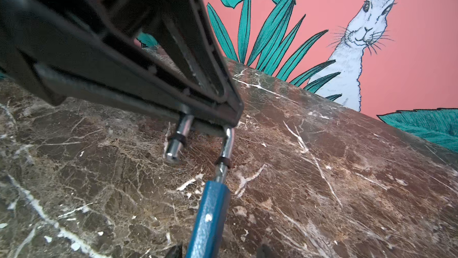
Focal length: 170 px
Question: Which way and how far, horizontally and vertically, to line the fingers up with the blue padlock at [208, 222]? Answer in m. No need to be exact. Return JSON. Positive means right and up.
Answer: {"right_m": 0.00, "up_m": 0.03}

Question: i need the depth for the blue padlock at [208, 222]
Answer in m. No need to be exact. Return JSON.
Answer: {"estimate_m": 0.07}

